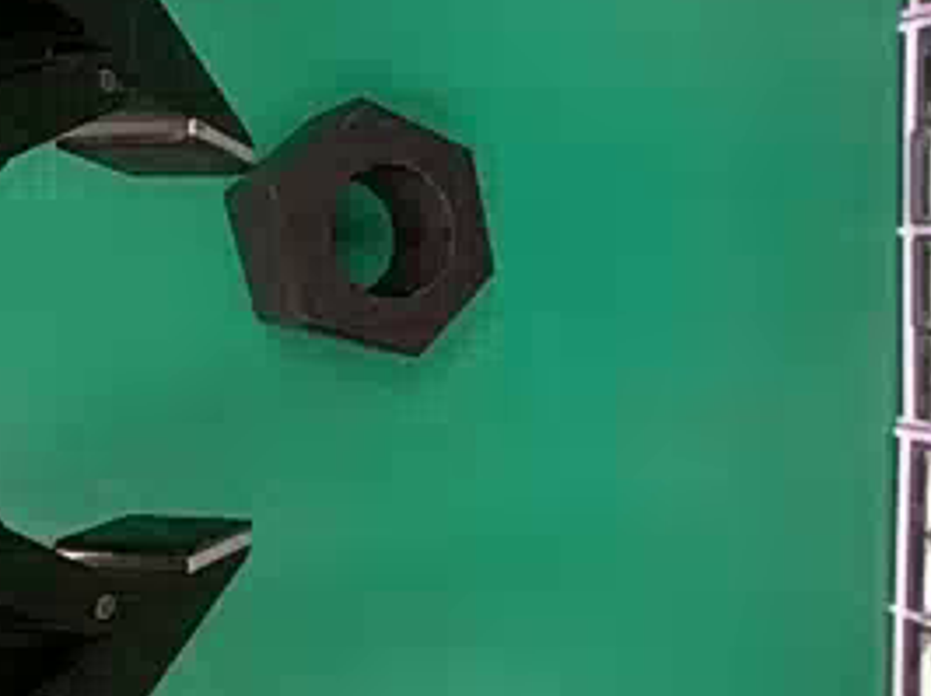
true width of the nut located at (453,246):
9.2 centimetres
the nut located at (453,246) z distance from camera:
29.7 centimetres
